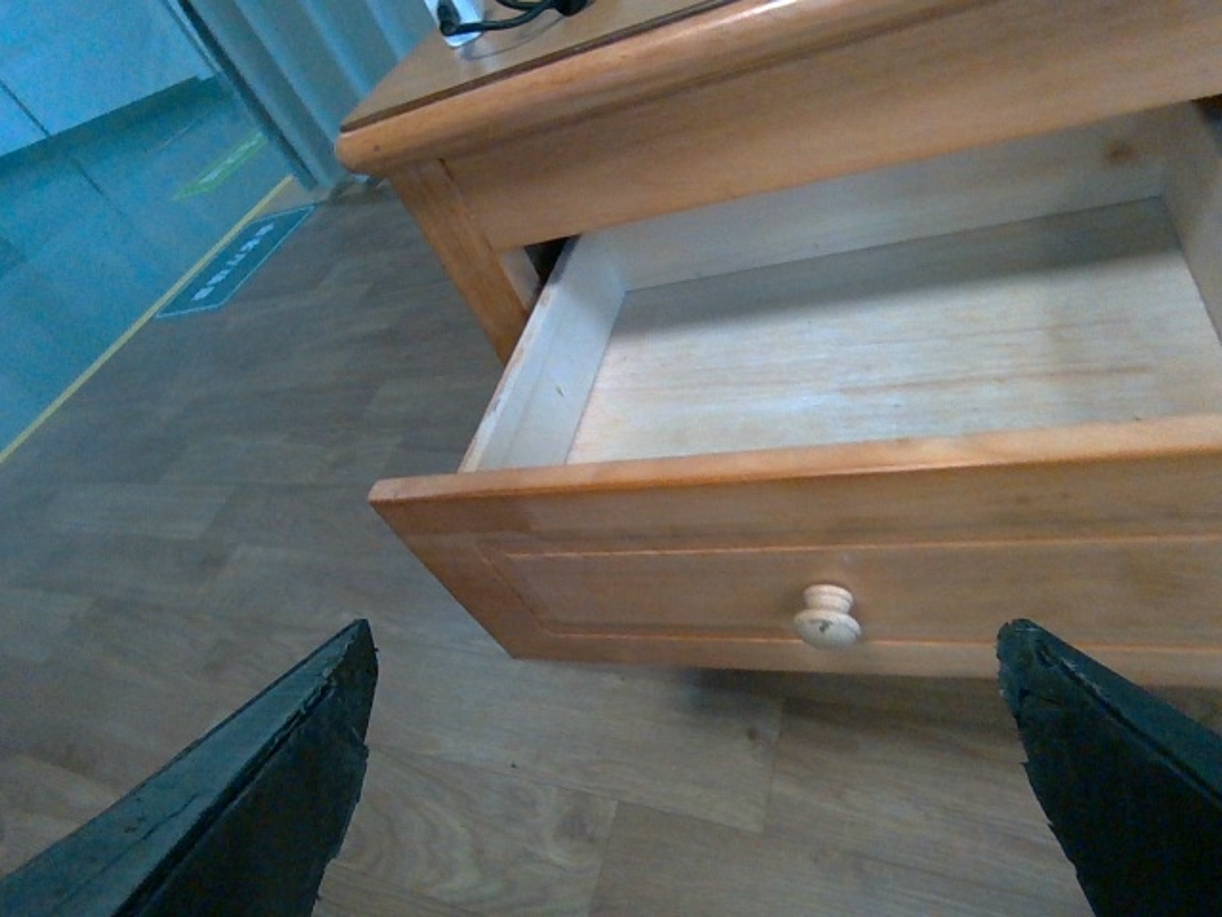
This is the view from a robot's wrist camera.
> Would the round knob go between two walls 4.8cm apart?
Yes.
> Find which of the drawer and the round knob lies farther from the camera.
My answer is the drawer.
